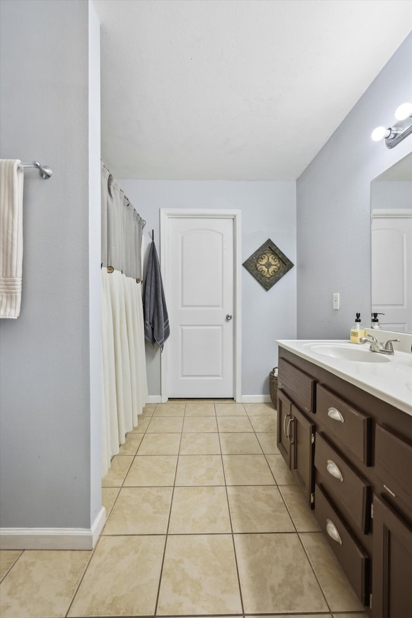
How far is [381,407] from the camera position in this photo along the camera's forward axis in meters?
0.80

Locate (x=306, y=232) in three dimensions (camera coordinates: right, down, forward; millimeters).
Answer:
(960, -733, 2713)

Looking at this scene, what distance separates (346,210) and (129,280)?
5.53ft

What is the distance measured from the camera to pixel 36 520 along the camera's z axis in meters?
1.22

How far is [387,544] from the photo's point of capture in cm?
74

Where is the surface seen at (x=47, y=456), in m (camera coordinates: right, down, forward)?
(-0.68, 0.63, 1.22)

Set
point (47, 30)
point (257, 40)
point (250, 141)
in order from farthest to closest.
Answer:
1. point (250, 141)
2. point (257, 40)
3. point (47, 30)

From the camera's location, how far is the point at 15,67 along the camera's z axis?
120 centimetres

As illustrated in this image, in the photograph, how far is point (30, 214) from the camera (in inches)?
47.5

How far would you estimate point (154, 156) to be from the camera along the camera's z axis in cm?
249

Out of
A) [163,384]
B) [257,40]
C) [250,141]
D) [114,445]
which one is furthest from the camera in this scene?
[163,384]

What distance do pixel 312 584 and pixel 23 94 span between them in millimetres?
2257

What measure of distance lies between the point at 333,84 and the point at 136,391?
8.23 feet

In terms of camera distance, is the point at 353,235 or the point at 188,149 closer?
the point at 353,235

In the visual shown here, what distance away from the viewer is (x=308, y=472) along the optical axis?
129 centimetres

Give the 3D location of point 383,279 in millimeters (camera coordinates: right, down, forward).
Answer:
(1009, -170, 1613)

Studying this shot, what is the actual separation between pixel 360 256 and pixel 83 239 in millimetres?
1644

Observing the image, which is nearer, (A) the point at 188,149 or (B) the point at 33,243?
(B) the point at 33,243

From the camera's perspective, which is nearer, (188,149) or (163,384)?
(188,149)

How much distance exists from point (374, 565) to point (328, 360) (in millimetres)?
633

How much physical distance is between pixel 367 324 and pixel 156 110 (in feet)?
6.40

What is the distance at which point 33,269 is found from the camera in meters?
1.22

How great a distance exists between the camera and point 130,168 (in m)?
2.71
